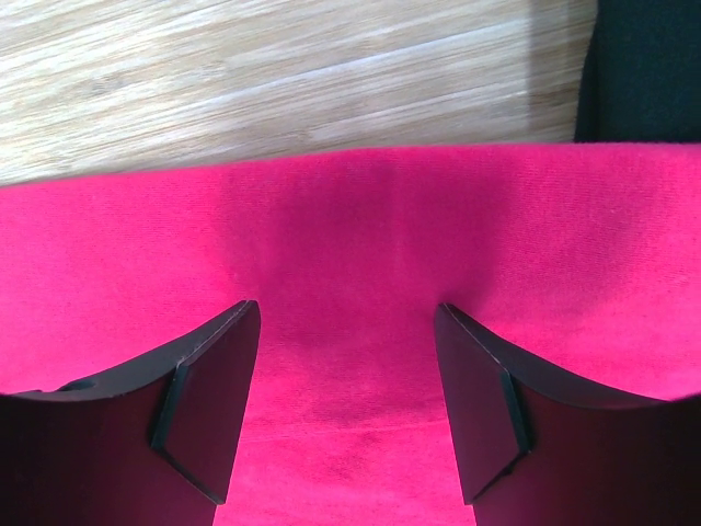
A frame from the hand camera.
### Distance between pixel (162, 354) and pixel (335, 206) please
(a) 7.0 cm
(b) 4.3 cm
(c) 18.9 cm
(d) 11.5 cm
(a) 7.0 cm

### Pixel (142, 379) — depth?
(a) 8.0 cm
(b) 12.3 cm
(a) 8.0 cm

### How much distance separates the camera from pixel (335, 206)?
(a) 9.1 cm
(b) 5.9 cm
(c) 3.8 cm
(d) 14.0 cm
(d) 14.0 cm

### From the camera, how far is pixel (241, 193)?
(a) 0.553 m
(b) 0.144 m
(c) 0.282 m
(b) 0.144 m

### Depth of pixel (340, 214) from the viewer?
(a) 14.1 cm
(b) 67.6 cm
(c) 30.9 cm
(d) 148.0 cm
(a) 14.1 cm

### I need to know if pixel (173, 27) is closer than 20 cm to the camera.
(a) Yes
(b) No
(a) Yes

